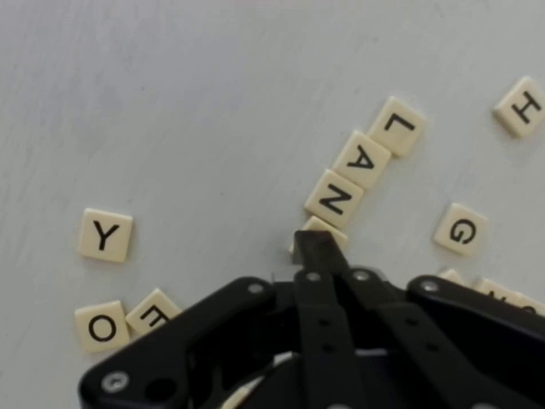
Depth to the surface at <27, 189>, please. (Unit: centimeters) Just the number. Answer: 15.2
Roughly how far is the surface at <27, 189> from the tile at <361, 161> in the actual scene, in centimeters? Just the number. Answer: 13.2
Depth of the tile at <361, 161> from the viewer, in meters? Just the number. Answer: 0.175
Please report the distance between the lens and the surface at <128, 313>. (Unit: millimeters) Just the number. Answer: 167
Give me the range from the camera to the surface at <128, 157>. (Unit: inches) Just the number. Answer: 6.2
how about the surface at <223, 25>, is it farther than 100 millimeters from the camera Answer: Yes.
